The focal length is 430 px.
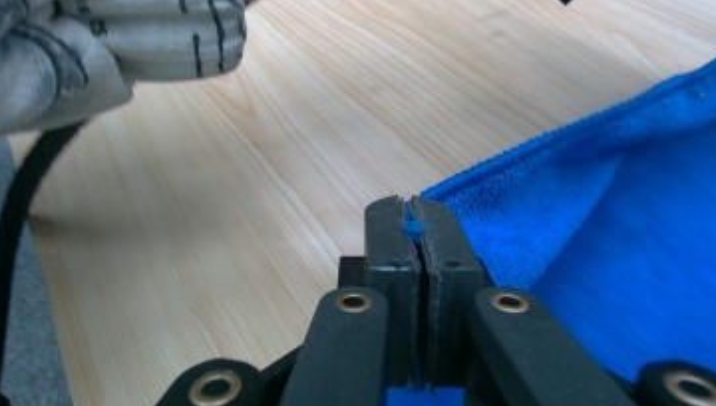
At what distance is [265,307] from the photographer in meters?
0.184

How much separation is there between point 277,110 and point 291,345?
147mm

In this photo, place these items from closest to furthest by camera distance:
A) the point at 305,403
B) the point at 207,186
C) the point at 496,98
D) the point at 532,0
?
the point at 305,403
the point at 207,186
the point at 496,98
the point at 532,0

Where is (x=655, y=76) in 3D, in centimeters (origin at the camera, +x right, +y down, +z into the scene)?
(18.3, -7.8, 26.1)

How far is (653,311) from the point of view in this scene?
17.0cm

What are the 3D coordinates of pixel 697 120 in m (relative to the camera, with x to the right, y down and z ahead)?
(0.176, -0.043, 0.218)

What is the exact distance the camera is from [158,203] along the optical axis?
224 mm

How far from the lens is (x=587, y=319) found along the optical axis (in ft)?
0.558

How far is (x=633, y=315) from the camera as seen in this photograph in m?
0.169

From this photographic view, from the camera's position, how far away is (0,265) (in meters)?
0.218

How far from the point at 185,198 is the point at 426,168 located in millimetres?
126

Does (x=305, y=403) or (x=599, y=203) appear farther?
(x=599, y=203)

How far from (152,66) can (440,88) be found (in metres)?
0.168

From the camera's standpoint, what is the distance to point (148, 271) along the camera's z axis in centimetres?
19.9

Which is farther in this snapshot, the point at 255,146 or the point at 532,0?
the point at 532,0

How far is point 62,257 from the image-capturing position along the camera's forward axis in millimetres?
207

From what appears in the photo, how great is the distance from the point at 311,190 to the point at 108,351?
0.113 meters

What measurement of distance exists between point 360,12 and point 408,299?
297mm

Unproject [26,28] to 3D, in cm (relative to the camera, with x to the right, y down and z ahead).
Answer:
(-10.4, -5.5, 13.7)

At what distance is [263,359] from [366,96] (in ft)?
0.541

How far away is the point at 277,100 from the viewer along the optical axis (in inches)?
10.59

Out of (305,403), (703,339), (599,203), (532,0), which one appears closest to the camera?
(305,403)

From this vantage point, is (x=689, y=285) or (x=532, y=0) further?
(x=532, y=0)
